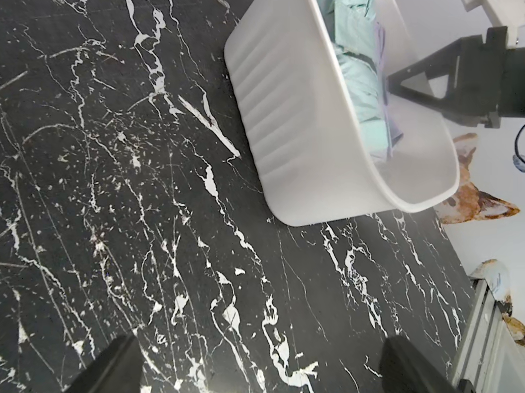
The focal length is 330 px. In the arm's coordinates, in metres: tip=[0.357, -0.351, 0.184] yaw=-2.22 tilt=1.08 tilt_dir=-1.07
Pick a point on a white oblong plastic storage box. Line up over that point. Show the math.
White oblong plastic storage box: at (322, 180)
Going straight down, the gripper lands at: (103, 349)
Gap right in the image: about 0.123 m
Gap up in the image: about 0.113 m
Image right, in the arm's axes = (cos(yaw), sin(yaw)) = (cos(-2.22), sin(-2.22)) = (-0.605, -0.797)
Image up, in the arm's axes = (-sin(yaw), cos(yaw)) = (0.797, -0.605)
Move = gap right * image right + gap up * image up = 0.123 * (-0.605, -0.797) + 0.113 * (0.797, -0.605) = (0.016, -0.166) m
Goal = tip + move = (0.357, -0.351) + (0.016, -0.166) = (0.373, -0.517) m
Distance to move = sqrt(0.016^2 + (-0.166)^2) = 0.167 m
Lined up before moving (within 0.02 m)? 0.167 >= 0.02, so no
